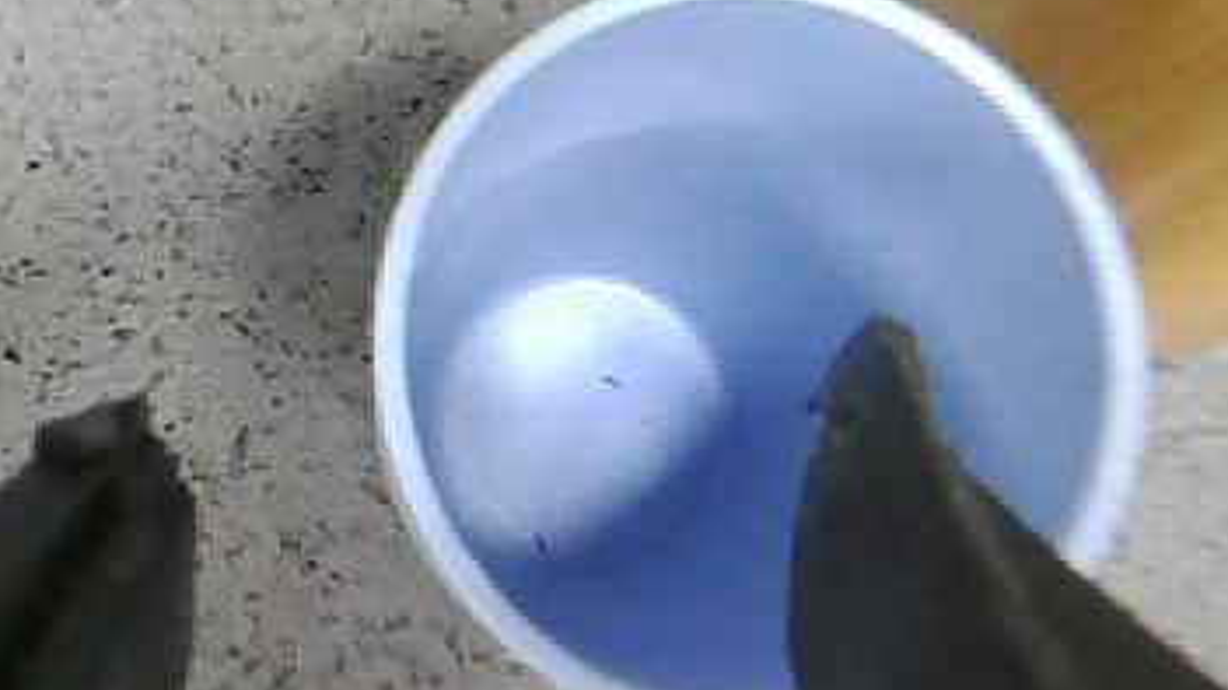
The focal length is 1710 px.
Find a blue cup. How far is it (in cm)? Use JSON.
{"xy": [718, 169], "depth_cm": 22.9}
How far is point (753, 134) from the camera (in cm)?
21.5
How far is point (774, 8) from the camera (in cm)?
18.1
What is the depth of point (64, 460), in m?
0.106
